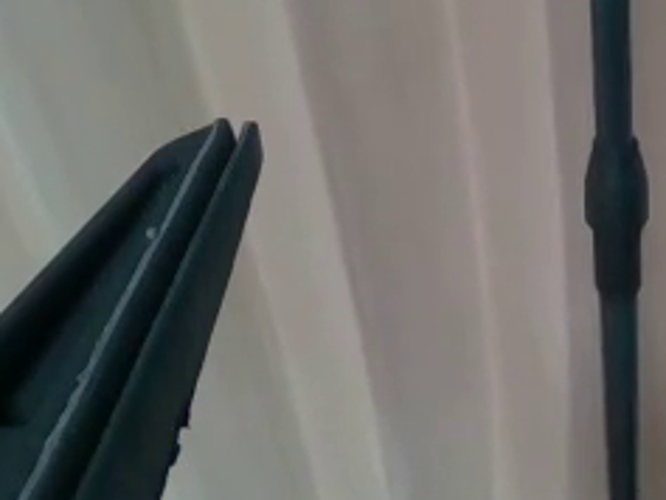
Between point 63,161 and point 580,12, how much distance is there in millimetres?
446

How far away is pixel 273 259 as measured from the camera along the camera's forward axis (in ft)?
2.800

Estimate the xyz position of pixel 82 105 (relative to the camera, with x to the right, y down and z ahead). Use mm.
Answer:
(-195, -118, 781)

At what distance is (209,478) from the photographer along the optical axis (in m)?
1.067

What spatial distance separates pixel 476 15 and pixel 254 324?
0.408 m

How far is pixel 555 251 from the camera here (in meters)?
0.736

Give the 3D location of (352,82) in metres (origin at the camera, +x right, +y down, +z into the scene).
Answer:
(0.015, -0.124, 0.685)

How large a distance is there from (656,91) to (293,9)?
0.278 meters

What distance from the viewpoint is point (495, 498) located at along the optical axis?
1001mm

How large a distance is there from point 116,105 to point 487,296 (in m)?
0.348

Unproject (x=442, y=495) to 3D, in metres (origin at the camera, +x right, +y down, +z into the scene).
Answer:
(0.116, 0.258, 0.985)

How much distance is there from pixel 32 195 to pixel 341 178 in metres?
0.282

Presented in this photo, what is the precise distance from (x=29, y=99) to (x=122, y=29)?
3.86 inches

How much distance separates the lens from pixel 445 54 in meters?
0.687

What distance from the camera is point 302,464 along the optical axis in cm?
105.7

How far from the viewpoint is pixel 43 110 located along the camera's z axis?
785mm

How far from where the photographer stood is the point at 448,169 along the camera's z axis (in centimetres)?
74.7

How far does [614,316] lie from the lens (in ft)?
1.748
